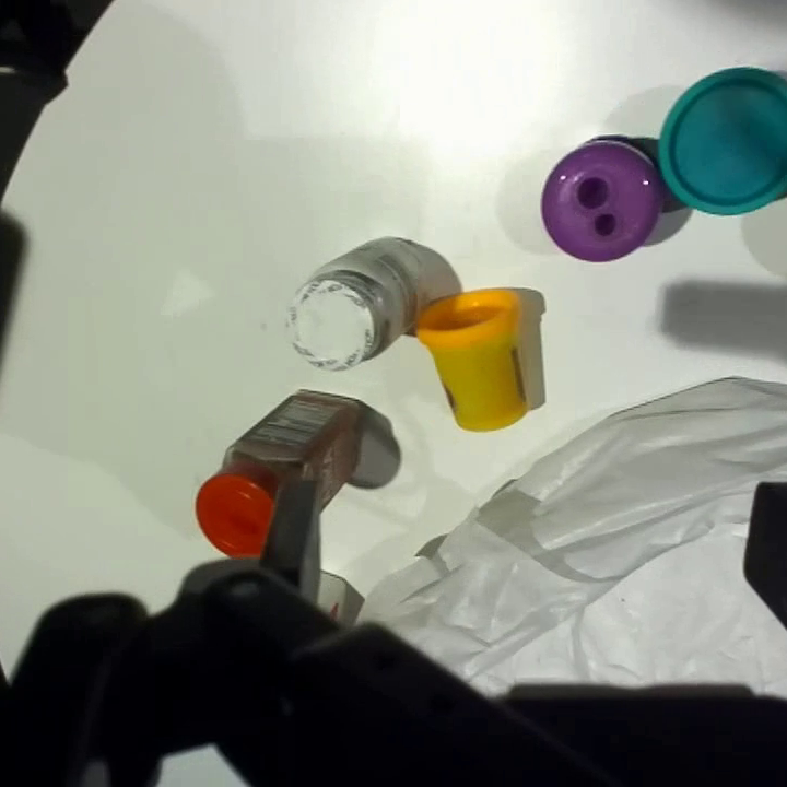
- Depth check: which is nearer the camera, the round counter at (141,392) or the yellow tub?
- the yellow tub
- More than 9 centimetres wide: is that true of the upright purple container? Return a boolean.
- false
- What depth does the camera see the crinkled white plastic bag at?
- 41.1 centimetres
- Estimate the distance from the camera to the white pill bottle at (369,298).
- 31.9 centimetres
